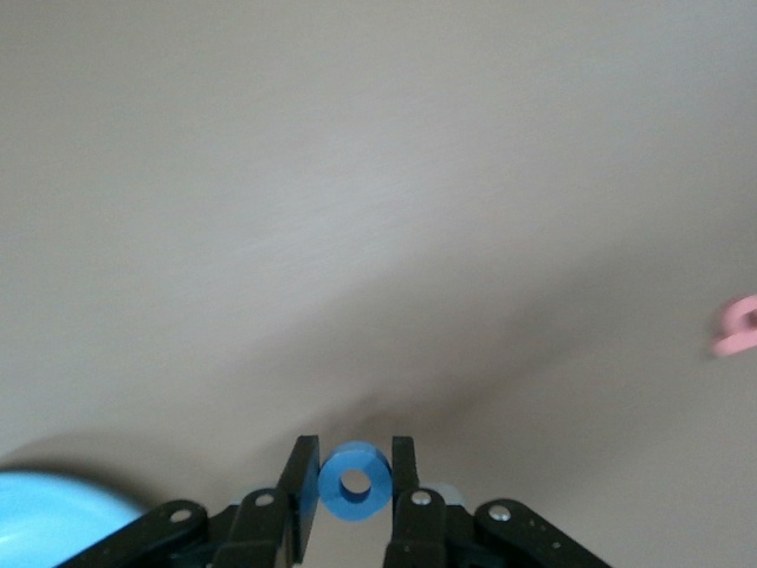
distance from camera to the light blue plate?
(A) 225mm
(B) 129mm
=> (A)
